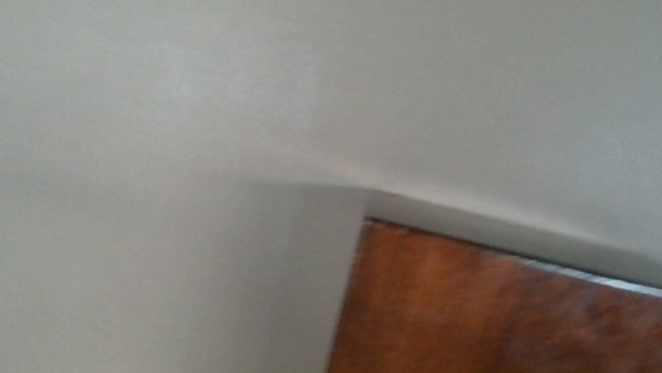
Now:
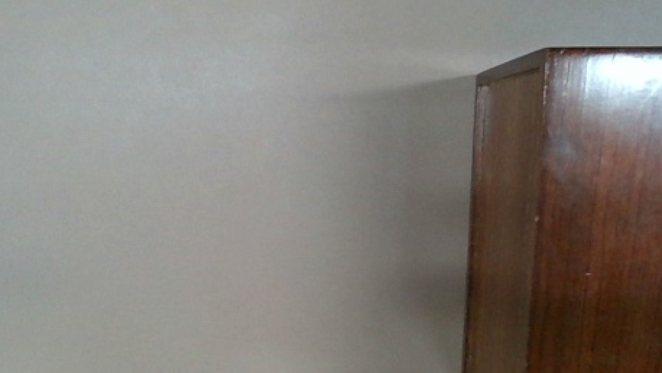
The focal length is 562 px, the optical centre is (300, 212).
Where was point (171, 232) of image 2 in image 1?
[53, 268]
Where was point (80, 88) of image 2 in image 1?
out of view
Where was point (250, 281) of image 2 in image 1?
[118, 332]
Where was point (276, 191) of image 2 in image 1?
[158, 254]
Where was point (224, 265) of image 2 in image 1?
[96, 311]
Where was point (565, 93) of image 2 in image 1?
[374, 265]
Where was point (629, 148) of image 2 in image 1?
[425, 332]
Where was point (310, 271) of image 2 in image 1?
[175, 337]
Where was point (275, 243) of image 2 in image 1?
[147, 303]
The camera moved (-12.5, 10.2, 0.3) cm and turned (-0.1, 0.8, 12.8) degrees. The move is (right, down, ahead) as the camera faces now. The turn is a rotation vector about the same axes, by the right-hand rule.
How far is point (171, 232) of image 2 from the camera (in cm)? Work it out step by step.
In image 1: (53, 268)
Lens distortion: small
With the camera's turn undone = (53, 268) rotated by (0.1, -0.8, -12.8) degrees = (62, 322)
Shift in x = 62 - 171 = -109 px
Pixels from centre = 62 - 300 = -238 px
Depth = (focal length * move right - pixels from centre * move ahead) / shift = (562 * (-12.5) - (-238) * 0.3) / (-109) = (-7025 - (-71.4)) / (-109) = -6953.6 / (-109) = 63.8 cm
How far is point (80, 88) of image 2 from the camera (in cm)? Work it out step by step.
In image 1: out of view, so can't triangulate
Depth by eye ≈ 60.9 cm
